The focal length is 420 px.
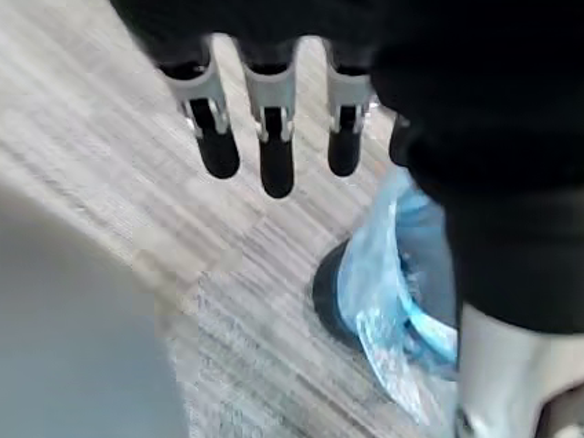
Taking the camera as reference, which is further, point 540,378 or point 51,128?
point 51,128

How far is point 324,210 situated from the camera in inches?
26.38

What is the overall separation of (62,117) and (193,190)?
7.46 inches

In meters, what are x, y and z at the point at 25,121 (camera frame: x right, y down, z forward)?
(-0.344, -0.123, 0.584)

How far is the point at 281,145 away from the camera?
0.163 m

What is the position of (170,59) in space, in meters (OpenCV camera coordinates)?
(-0.031, -0.041, 0.116)

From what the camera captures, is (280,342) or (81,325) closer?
(81,325)

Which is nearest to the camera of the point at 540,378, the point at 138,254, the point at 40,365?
the point at 540,378

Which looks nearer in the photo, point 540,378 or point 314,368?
point 540,378

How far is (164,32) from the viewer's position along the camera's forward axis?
84 mm

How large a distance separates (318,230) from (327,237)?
17 mm

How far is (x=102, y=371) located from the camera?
0.185 m

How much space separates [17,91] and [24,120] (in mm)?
40

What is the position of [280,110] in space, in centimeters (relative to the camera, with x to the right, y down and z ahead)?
(-0.4, -3.7, 14.9)

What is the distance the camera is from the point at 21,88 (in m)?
0.594

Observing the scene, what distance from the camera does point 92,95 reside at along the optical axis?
2.025ft

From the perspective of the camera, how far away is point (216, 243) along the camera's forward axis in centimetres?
61.2

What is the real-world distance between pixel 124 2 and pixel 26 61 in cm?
64.0

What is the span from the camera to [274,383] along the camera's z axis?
1.915ft

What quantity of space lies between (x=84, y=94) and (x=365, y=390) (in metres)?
0.587

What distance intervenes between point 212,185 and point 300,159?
147 millimetres

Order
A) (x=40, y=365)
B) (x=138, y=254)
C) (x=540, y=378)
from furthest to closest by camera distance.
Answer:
(x=138, y=254)
(x=40, y=365)
(x=540, y=378)

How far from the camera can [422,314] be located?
12.28 inches
